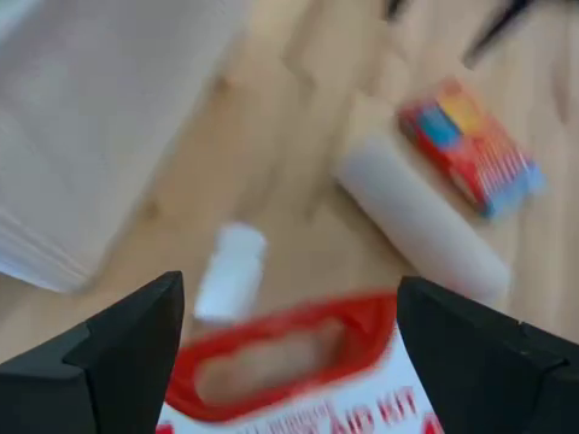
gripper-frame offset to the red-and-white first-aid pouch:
5.4cm right; 12.3cm down; 8.6cm forward
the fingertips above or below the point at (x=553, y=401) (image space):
above
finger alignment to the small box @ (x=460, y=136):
18.1cm right; 0.6cm up
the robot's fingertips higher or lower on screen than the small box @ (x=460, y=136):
lower
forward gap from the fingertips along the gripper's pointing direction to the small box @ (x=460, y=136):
27.4cm
